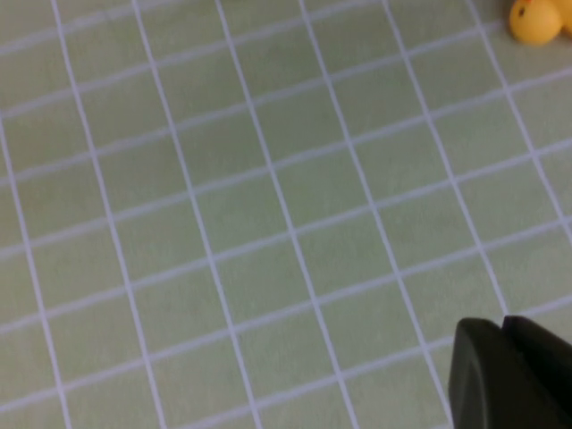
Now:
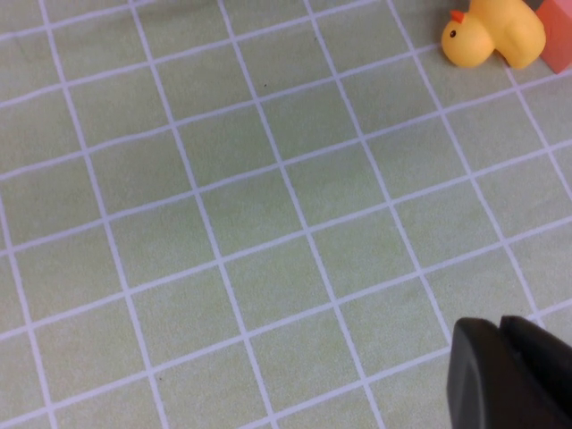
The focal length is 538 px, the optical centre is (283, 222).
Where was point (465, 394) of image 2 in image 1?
on the gripper
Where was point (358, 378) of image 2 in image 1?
[415, 342]
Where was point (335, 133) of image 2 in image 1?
[400, 110]
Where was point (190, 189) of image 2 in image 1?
[262, 162]
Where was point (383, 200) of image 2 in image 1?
[445, 176]
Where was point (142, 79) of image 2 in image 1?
[218, 57]
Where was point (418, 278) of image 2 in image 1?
[476, 252]
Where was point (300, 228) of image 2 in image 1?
[364, 202]
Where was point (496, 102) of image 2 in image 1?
[562, 80]
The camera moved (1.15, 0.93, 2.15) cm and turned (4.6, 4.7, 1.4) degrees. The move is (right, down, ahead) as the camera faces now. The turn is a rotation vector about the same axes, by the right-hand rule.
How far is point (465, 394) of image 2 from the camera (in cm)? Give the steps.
Match in image 1: it moves with the camera, so can't triangulate
Depth ≈ 10.3 cm
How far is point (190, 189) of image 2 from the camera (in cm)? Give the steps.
Match in image 1: (262, 162)
Lens distortion: small
With the camera's turn undone = (262, 162) rotated by (-4.6, -4.7, -1.4) degrees = (217, 206)
Shift in x = 217 - 190 = 27 px
Pixels from centre = 217 - 283 = -66 px
Depth = (focal length * move right - pixels from centre * move ahead) / shift = (538 * 1.15 - (-66) * 2.15) / 27 = (618.7 - (-141.9)) / 27 = 760.6 / 27 = 28.2 cm
